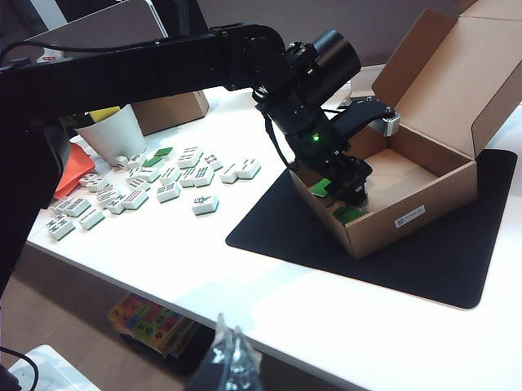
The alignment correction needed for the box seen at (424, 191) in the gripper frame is 19.4cm right and 15.1cm down.
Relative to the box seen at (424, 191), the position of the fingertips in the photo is lower.
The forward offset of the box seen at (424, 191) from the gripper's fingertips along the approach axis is 32.8cm.
